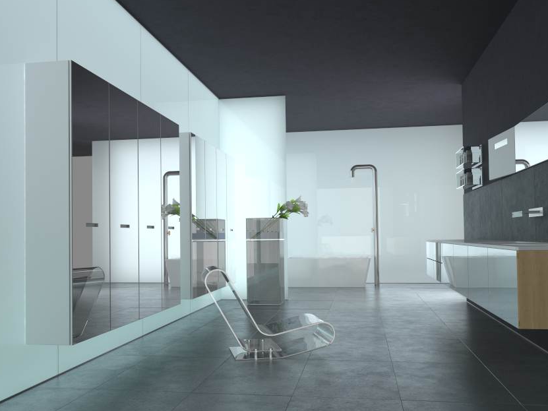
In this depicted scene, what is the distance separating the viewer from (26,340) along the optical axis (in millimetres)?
4483

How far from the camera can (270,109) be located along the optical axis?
10.9 meters

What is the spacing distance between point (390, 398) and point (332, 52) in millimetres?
5542

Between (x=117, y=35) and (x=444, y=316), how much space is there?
18.8 feet

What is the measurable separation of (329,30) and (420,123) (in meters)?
7.04

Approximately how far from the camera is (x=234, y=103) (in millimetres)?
11012

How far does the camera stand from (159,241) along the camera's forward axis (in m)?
6.42

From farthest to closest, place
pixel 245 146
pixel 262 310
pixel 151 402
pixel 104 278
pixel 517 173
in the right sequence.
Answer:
1. pixel 245 146
2. pixel 262 310
3. pixel 517 173
4. pixel 104 278
5. pixel 151 402

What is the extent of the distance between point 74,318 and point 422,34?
5723mm

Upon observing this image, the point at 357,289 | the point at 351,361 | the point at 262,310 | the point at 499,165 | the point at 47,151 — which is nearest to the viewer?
the point at 47,151

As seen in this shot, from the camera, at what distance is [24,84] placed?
4.58 metres

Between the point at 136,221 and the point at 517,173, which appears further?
the point at 517,173

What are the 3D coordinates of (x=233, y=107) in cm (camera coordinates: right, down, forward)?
(-76, -183, 1101)

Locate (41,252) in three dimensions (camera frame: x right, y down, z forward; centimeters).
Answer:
(-181, 36, 450)

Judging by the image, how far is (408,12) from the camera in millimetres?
6981

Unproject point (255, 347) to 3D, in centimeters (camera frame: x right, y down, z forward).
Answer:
(-18, 139, 568)

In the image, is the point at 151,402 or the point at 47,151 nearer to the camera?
the point at 151,402

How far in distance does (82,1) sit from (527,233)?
16.9 feet

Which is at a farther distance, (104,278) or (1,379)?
(104,278)

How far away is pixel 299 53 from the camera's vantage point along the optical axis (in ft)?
27.6

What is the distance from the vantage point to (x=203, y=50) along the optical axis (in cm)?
821

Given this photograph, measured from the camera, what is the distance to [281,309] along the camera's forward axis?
9422 mm

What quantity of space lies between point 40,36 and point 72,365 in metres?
2.88
